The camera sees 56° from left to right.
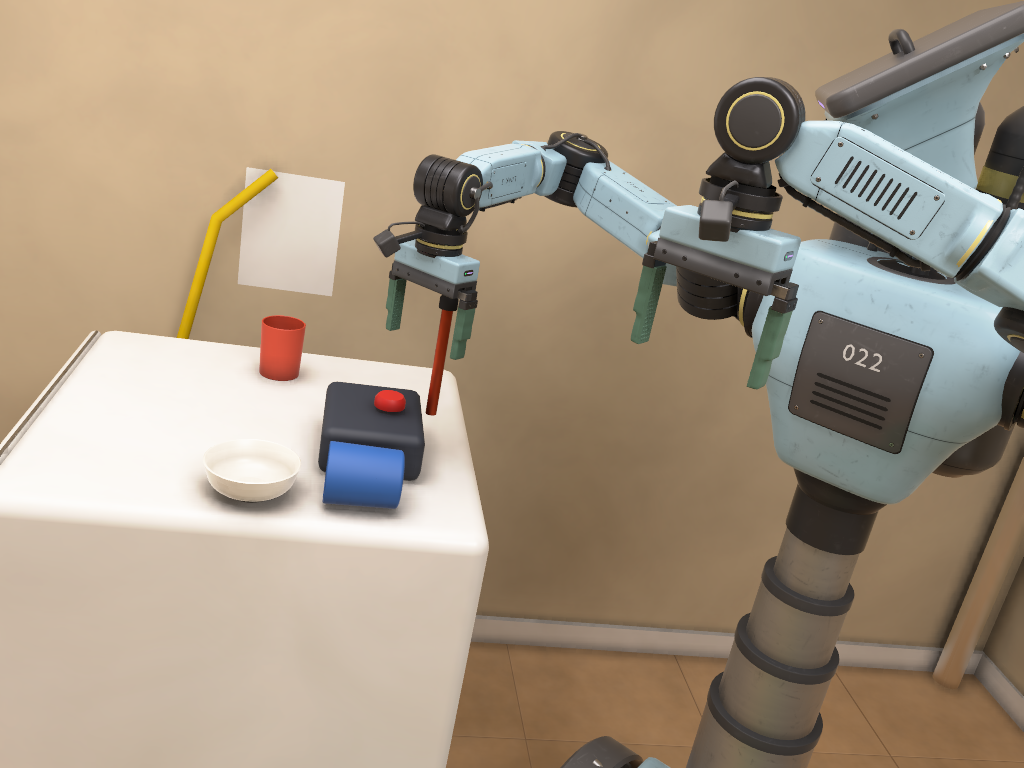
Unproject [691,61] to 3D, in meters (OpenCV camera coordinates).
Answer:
(0.365, -0.656, 1.947)

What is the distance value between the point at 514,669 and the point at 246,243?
3.912ft

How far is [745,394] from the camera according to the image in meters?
2.261

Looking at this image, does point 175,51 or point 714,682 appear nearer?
point 714,682

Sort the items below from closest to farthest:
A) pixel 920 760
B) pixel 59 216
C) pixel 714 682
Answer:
pixel 714 682, pixel 59 216, pixel 920 760

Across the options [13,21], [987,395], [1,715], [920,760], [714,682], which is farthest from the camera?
[920,760]

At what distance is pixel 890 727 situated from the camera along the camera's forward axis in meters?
2.397

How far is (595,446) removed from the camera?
226.2 cm

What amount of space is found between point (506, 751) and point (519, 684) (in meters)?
0.230

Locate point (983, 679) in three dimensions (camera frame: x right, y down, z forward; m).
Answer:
(1.302, 0.816, 2.643)

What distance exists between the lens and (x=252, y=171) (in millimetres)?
1918

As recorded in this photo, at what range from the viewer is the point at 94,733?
1246 millimetres

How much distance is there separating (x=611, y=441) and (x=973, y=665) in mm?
1302

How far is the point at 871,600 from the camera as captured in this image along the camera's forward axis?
2.552m

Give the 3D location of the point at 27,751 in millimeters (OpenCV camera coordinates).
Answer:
(-630, 478, 1244)

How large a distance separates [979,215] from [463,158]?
712mm

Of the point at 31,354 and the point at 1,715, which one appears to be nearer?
the point at 1,715

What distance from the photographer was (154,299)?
199.2 cm

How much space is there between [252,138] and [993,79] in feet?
5.111

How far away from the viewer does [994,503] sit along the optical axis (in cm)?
248.0

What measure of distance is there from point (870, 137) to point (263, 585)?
86.2 cm

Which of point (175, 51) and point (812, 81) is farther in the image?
point (812, 81)

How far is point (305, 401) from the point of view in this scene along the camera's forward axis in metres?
1.503
